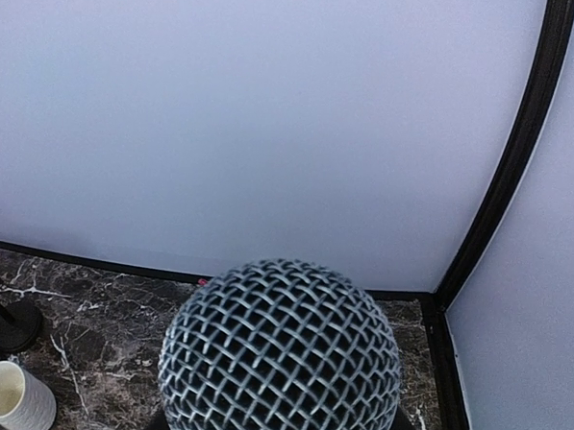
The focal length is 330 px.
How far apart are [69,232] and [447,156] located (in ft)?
2.265

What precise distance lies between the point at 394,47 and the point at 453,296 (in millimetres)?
459

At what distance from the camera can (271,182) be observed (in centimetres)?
46.9

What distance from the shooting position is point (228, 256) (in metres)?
0.568

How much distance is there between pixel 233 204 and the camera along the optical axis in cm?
49.6

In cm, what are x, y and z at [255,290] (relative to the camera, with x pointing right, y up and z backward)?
(-0.7, -1.6, -7.0)

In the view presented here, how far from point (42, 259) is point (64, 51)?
451mm

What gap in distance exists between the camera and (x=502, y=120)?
377mm

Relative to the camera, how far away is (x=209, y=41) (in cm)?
34.9

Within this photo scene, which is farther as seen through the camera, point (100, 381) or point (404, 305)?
point (404, 305)

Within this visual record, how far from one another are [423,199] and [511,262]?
0.554ft

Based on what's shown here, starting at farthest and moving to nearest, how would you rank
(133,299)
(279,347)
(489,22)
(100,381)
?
(133,299), (100,381), (489,22), (279,347)

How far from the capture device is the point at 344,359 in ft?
0.204

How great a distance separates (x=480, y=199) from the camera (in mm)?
460

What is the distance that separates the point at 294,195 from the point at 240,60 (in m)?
0.205

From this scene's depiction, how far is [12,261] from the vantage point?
0.551 metres

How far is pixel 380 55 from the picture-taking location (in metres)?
0.346

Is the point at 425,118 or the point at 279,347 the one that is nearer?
the point at 279,347

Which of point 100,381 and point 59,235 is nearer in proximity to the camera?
point 100,381

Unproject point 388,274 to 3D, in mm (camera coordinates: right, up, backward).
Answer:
(185, -108, -571)

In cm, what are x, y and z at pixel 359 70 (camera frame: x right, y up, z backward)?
(8.7, 17.2, -36.1)

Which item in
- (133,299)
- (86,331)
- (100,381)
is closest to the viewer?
(100,381)

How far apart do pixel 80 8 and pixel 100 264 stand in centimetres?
46.9
